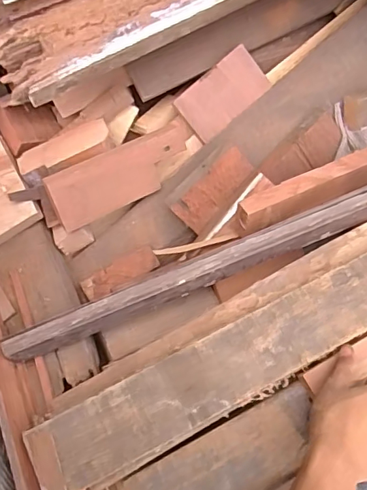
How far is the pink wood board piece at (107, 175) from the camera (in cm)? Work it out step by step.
Edge pixels: (48, 197), (189, 137)
True size ~ 20.5 cm
Apparent size = sqrt((189 - 48)**2 + (197 - 137)**2) = 153 px
Focal length ~ 480 px
Distance = focal length * true size / apparent size = 480 * 20.5 / 153 = 64.3 cm
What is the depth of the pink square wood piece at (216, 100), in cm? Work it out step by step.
Edge pixels: (187, 123), (257, 64)
True size ~ 13.0 cm
Apparent size = sqrt((257 - 187)**2 + (123 - 64)**2) = 92 px
Distance = focal length * true size / apparent size = 480 * 13.0 / 92 = 67.8 cm
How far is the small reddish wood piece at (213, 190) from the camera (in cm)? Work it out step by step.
Edge pixels: (179, 218), (248, 160)
True size ~ 12.4 cm
Apparent size = sqrt((248 - 179)**2 + (218 - 160)**2) = 90 px
Distance = focal length * true size / apparent size = 480 * 12.4 / 90 = 66.1 cm
